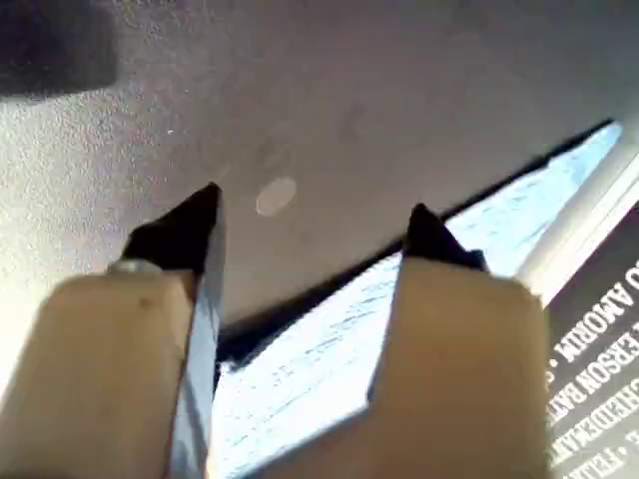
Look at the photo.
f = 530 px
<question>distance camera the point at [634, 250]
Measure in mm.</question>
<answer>roughly 567 mm</answer>
